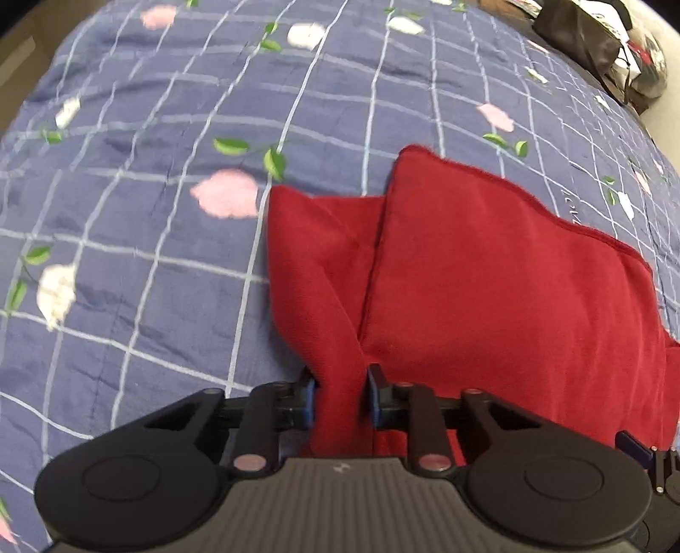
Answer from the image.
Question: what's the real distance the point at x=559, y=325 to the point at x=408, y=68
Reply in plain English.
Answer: The Euclidean distance from the point at x=559, y=325 to the point at x=408, y=68 measures 30.6 cm.

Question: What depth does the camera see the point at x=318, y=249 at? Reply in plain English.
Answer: Along the camera's viewing axis, the point at x=318, y=249 is 16.8 cm out.

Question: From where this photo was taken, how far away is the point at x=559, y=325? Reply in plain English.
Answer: From the lens, the point at x=559, y=325 is about 19.2 cm away.

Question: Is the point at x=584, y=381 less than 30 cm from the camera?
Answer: Yes.

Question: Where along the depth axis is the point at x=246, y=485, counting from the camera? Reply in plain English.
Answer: Relative to the camera, the point at x=246, y=485 sits at a depth of 5.2 cm.

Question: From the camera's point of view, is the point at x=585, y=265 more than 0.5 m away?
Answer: No.

